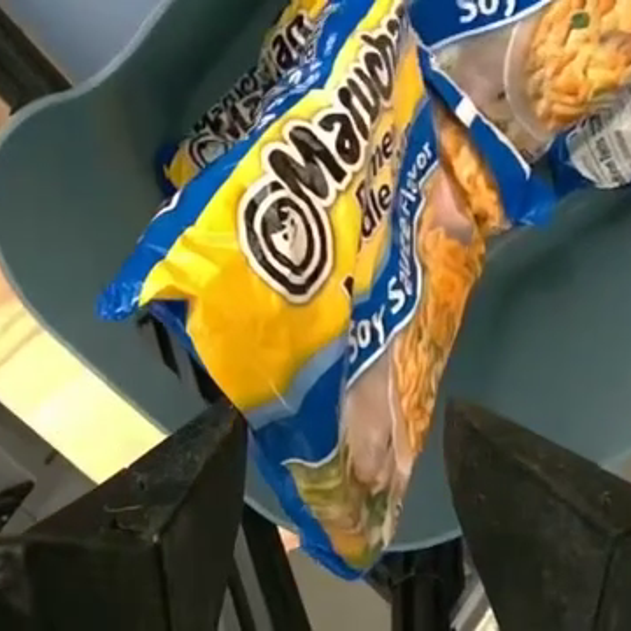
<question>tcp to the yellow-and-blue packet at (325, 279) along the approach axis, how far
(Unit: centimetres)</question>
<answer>0.6 centimetres</answer>
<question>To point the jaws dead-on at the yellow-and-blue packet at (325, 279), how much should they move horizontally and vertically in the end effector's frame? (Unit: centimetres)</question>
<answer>0.4 centimetres to the left, 2.6 centimetres up</answer>
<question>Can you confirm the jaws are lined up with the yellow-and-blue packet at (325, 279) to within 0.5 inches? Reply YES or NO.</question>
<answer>NO</answer>
